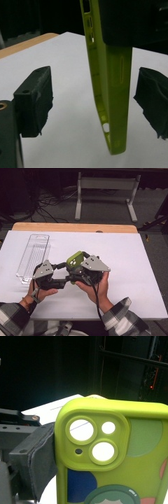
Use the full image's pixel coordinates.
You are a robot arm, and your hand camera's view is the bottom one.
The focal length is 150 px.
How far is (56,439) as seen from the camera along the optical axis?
0.081 meters

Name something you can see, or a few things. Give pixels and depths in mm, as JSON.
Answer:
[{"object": "phone case", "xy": [117, 455], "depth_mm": 84}]

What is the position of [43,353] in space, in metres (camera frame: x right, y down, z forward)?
(-0.238, -0.401, 0.960)

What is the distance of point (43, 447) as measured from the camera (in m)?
0.070

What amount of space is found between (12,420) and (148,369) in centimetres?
186.9

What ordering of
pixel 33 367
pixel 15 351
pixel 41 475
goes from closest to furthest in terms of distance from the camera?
pixel 41 475 → pixel 15 351 → pixel 33 367

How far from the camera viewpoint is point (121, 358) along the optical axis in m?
1.144

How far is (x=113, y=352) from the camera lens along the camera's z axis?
117.7 cm

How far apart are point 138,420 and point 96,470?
0.124 feet

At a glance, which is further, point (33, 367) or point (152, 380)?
point (152, 380)

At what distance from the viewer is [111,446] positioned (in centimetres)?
8.3

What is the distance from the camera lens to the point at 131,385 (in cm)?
156.9

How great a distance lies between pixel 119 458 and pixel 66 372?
3.770ft

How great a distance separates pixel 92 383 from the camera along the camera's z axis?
136.7 centimetres

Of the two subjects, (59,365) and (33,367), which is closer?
(33,367)

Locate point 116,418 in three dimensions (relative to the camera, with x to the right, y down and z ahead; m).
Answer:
(0.017, -0.001, 0.079)

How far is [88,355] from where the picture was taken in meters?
1.279

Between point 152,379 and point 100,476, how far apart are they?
78.39 inches
